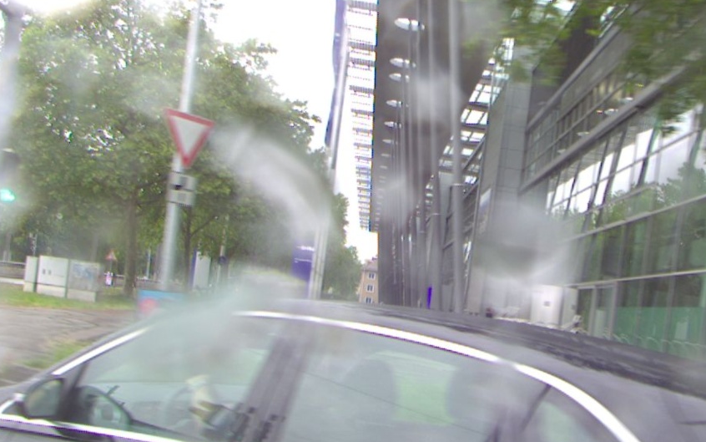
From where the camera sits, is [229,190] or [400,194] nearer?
[229,190]

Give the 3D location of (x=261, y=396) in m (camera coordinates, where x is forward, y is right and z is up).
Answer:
(3.04, -0.33, -0.63)

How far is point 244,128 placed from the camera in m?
39.7

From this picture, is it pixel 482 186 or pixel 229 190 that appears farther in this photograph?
pixel 482 186

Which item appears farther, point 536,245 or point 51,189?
point 536,245

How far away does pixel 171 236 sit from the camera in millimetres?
57284

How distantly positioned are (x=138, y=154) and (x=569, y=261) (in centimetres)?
1858

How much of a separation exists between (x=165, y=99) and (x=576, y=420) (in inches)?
402

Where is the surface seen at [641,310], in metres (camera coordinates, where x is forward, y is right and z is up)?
(25.23, 9.16, -2.68)

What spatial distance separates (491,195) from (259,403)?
4936 centimetres

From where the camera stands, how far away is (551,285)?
3618cm

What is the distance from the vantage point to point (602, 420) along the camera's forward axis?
6.30 feet

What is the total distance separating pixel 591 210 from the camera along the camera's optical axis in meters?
33.4

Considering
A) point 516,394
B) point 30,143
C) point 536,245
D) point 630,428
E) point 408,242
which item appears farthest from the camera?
point 408,242

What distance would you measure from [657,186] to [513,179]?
1004 inches

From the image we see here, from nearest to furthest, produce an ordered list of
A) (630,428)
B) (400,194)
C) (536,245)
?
(630,428)
(536,245)
(400,194)

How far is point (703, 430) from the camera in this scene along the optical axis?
6.07ft

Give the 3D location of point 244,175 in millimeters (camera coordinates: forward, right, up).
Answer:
(41485, -5177, 2038)

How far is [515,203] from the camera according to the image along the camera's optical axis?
51.0 meters

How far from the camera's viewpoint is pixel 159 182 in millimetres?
40916

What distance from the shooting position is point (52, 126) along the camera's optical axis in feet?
125

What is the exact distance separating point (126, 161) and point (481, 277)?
24.1 meters

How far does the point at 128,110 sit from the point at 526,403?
41.0 meters
